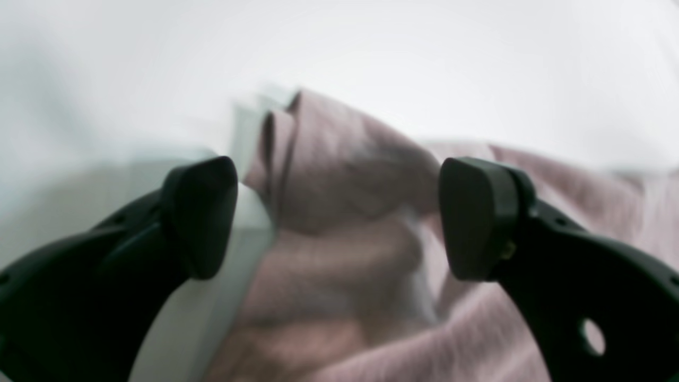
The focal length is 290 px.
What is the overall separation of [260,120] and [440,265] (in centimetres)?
10.1

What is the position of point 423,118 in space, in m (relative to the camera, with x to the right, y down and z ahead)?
(0.040, -0.039, 0.148)

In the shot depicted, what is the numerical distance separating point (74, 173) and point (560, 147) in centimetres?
23.4

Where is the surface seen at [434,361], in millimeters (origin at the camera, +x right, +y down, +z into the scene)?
(36, 68, 116)

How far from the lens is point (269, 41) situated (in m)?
0.138

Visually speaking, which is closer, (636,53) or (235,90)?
(235,90)

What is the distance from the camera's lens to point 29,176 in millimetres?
99

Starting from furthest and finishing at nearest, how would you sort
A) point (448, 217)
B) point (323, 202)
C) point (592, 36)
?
point (592, 36), point (323, 202), point (448, 217)

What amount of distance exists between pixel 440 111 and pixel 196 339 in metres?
0.148

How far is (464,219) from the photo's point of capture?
8.2cm

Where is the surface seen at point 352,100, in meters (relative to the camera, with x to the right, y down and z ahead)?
(0.004, -0.046, 0.140)

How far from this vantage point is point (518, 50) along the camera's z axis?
0.598ft

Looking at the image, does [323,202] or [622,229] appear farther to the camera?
[622,229]

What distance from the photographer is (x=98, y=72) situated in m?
0.114

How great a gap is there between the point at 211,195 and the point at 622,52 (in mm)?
302

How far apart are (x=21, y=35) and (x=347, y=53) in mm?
135

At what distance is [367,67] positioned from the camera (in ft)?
0.487

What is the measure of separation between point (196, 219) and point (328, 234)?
0.055m

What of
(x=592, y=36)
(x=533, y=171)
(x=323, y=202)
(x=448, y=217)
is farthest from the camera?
(x=592, y=36)

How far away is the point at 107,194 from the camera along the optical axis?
0.338ft

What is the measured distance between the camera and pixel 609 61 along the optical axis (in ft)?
0.679

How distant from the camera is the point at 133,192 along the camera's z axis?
0.105 meters

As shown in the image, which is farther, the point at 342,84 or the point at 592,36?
the point at 592,36
